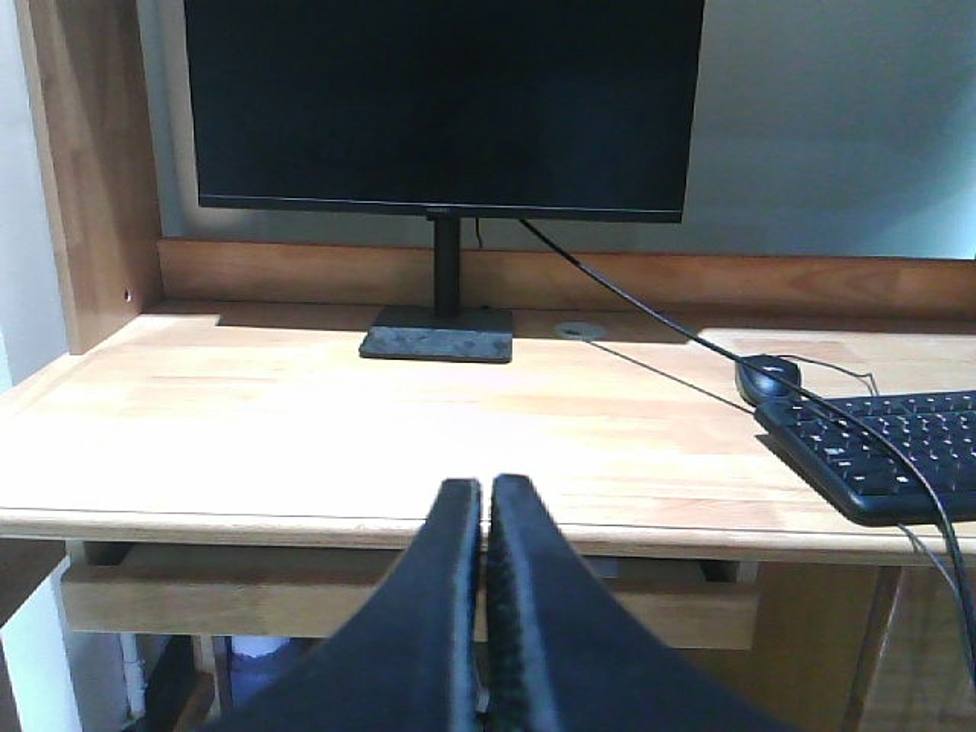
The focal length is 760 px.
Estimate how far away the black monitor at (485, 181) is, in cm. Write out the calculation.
Actual span ~ 52.9 cm
Edge pixels: (197, 181), (685, 181)
Span in pixels = 685 - 197 = 488 px
Depth = focal length * actual span / span in pixels = 760 * 52.9 / 488 = 82.4 cm
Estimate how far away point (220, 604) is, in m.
0.568
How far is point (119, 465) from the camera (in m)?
0.597
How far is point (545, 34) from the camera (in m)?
0.783
